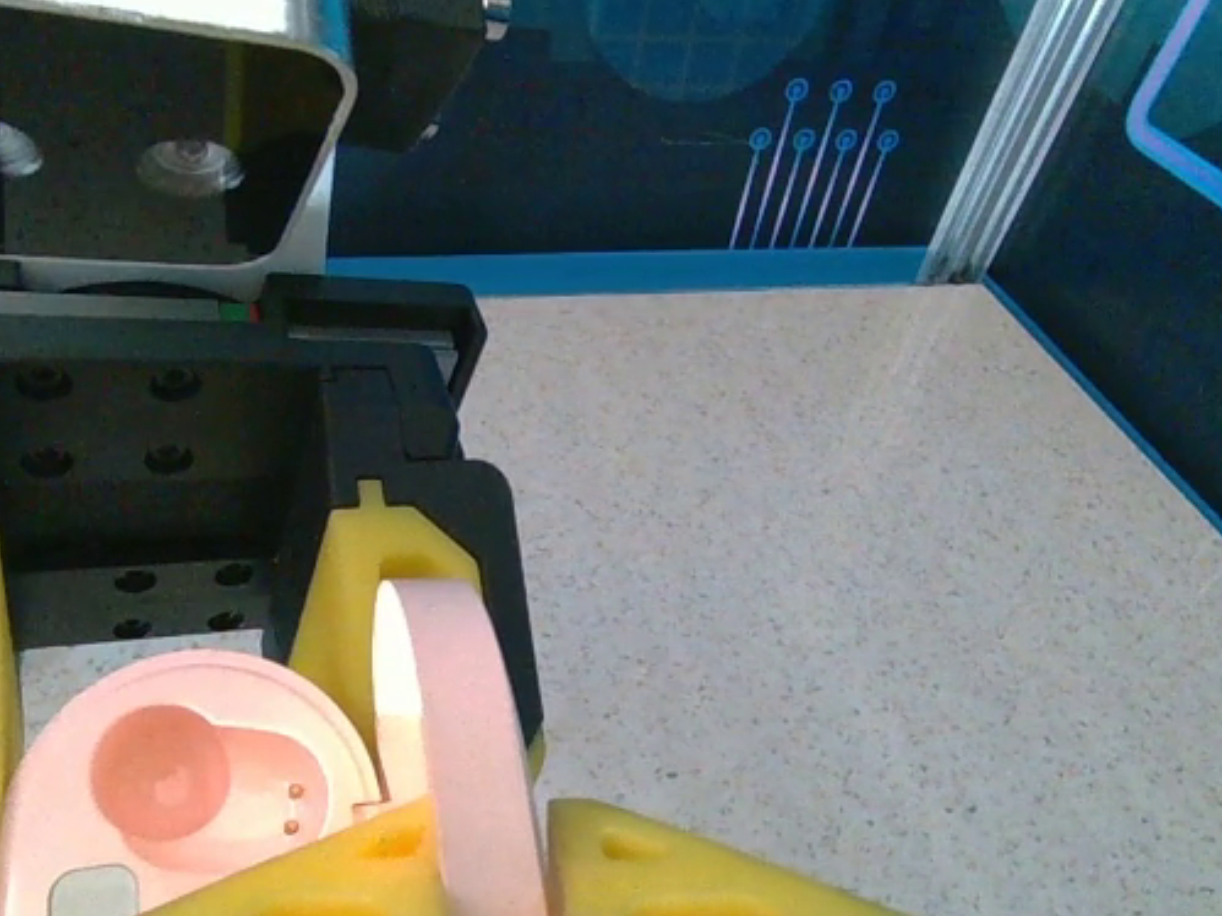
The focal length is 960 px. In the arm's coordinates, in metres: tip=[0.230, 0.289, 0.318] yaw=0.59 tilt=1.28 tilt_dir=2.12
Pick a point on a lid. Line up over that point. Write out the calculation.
Lid: pixel (459, 750)
Where the gripper would land: (512, 846)
Gap right in the image ≈ -0.007 m
Gap up in the image ≈ -0.002 m
Image right, in the arm's axes = (cos(yaw), sin(yaw)) = (cos(0.59), sin(0.59)) = (0.831, 0.556)
Image up, in the arm's axes = (-sin(yaw), cos(yaw)) = (-0.556, 0.831)
Move = gap right × image right + gap up × image up = -0.007 × (0.831, 0.556) + (-0.002) × (-0.556, 0.831) = (-0.005, -0.006) m
Goal = tip + move = (0.230, 0.289) + (-0.005, -0.006) = (0.225, 0.283) m
Length of the move = √((-0.005)² + (-0.006)²) = 0.008 m
Already lined up (within 0.02 m)? 0.008 < 0.02, so yes
